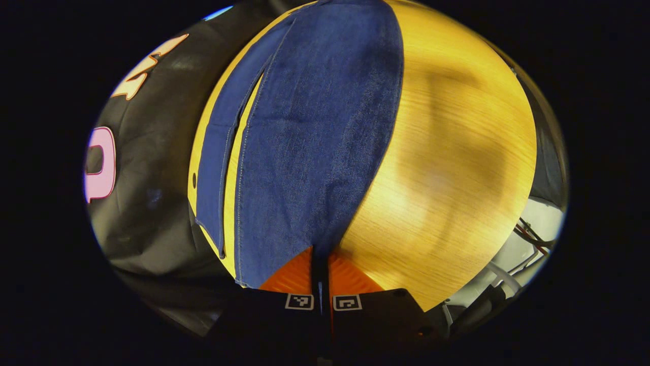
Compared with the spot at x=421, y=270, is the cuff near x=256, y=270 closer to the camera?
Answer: No.
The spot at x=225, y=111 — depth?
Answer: I'd say 259 mm.
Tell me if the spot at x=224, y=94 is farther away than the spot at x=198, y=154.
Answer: No.
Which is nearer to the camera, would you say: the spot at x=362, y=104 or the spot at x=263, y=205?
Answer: The spot at x=362, y=104, it seems.
